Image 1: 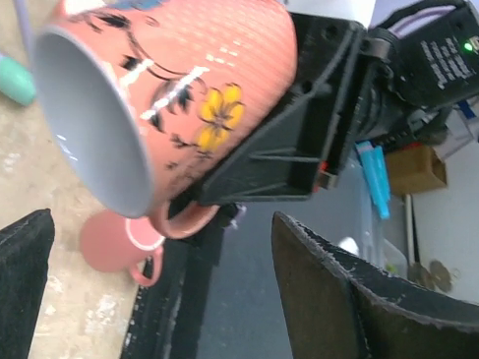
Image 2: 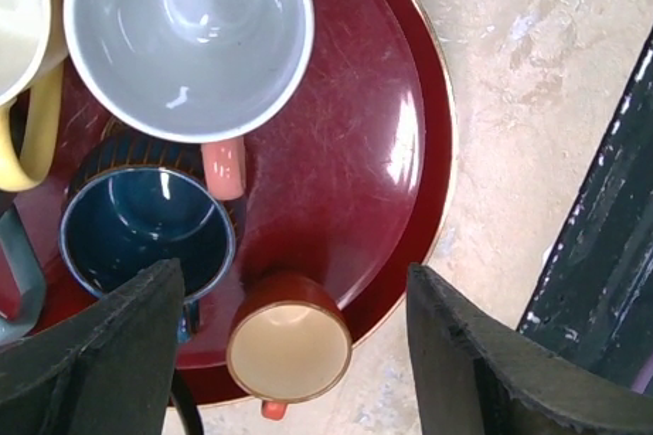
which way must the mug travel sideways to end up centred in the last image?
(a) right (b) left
(a) right

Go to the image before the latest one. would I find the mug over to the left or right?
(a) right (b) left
(b) left

